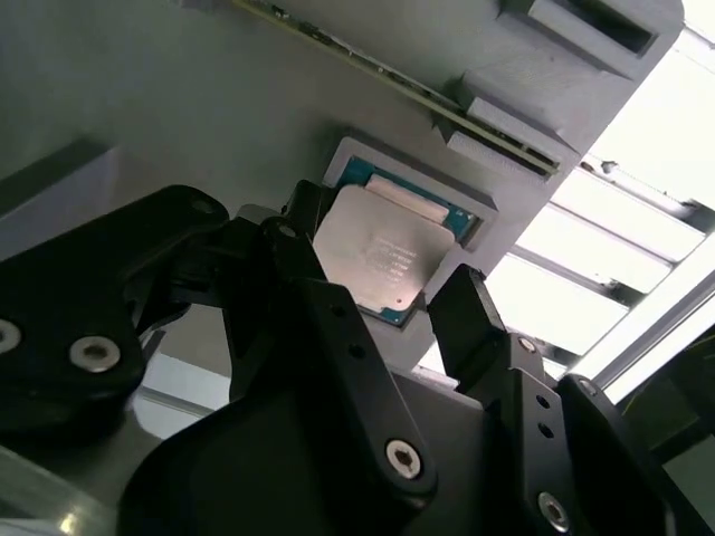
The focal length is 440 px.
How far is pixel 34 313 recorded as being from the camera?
0.197ft

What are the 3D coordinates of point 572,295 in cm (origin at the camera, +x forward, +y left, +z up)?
(18.4, -9.1, -1.2)

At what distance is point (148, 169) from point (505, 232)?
130mm

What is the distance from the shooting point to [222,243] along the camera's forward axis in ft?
0.333

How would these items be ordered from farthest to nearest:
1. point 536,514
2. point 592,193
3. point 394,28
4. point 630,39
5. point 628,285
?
point 628,285 → point 592,193 → point 394,28 → point 630,39 → point 536,514

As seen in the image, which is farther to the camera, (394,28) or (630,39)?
(394,28)

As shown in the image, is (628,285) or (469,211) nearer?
(469,211)

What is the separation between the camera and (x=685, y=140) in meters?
0.148

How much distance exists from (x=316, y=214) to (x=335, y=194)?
0.019 m

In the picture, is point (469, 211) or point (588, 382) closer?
point (588, 382)

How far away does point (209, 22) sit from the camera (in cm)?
13.0

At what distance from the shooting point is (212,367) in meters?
0.210

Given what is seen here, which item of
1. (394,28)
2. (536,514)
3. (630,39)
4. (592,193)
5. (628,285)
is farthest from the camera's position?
(628,285)

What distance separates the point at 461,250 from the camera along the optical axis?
0.165 meters

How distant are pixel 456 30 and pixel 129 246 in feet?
0.351

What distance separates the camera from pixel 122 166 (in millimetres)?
156

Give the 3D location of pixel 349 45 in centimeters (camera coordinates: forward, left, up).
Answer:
(12.9, 0.2, 6.5)

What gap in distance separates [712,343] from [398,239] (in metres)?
1.458

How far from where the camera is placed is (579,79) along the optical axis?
132 millimetres

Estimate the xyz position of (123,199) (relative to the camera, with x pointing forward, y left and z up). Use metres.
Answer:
(0.163, 0.086, 0.025)

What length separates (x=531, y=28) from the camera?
126mm

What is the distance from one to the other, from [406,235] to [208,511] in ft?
0.360

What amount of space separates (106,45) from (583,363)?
0.226m
